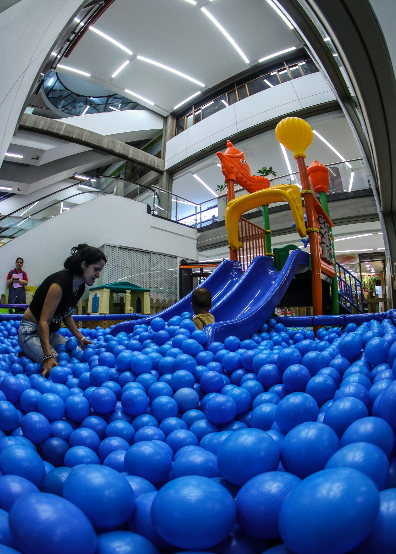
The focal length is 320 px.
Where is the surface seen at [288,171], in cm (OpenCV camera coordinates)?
(321, -374, 1113)

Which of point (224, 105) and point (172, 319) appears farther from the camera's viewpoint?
point (224, 105)

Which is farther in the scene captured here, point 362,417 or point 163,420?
point 163,420

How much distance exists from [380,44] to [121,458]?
107 inches

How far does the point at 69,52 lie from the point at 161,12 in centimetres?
515

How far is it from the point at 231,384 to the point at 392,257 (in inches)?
218

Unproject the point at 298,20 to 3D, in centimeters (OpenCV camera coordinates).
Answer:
(147, -373, 459)

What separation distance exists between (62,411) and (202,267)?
5696 mm

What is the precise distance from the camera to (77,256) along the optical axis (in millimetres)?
1854

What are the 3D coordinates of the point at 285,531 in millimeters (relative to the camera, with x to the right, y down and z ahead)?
(109, 319, 395)

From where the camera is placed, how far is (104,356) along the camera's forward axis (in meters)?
1.50

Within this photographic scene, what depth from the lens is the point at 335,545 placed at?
0.37m

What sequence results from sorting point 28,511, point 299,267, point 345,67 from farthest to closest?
point 299,267, point 345,67, point 28,511

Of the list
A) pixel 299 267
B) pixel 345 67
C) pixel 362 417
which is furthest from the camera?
pixel 299 267

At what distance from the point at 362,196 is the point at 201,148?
523 centimetres

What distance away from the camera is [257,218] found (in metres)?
8.15

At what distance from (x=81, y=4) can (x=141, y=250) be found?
576 cm

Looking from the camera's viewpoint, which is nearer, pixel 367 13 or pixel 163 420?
pixel 163 420

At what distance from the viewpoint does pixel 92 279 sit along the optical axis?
187cm

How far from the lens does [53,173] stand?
34.8ft

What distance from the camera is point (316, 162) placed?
4.74 metres

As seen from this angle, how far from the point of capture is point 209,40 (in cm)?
820

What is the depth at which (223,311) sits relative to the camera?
9.18 ft
